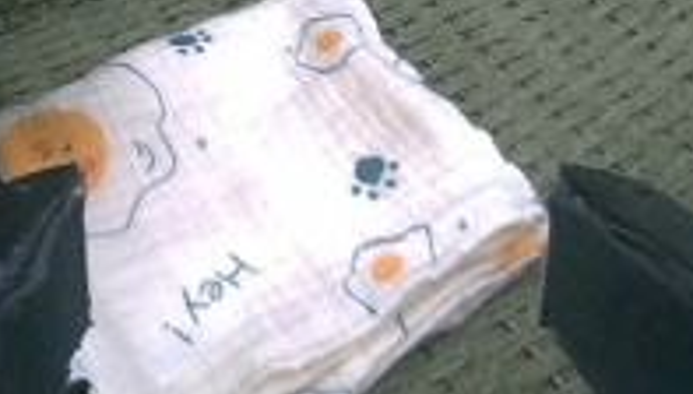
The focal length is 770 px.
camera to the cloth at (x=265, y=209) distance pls approx. 23.8 cm
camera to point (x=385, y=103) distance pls approx. 25.1 cm
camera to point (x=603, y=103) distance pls approx. 30.0 cm
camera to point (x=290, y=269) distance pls approx. 22.6 cm
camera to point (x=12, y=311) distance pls approx. 6.9 cm
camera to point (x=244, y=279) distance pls approx. 22.4 cm
